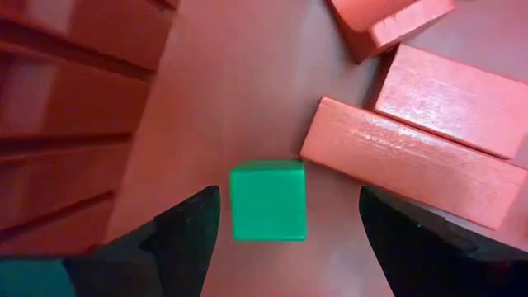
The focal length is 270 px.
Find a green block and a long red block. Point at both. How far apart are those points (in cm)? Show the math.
Green block: pixel (266, 181), depth ≈ 10.8 cm
Long red block: pixel (451, 99), depth ≈ 11.3 cm
Difference across the image ≈ 8.6 cm
Depth difference = 11.3 - 10.8 = 0.5 cm
Total distance = sqrt(difference across the image^2 + depth difference^2) = sqrt(8.6^2 + 0.5^2) = 8.6 cm
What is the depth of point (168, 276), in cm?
6.0
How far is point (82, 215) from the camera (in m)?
0.130
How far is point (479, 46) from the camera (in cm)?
12.5
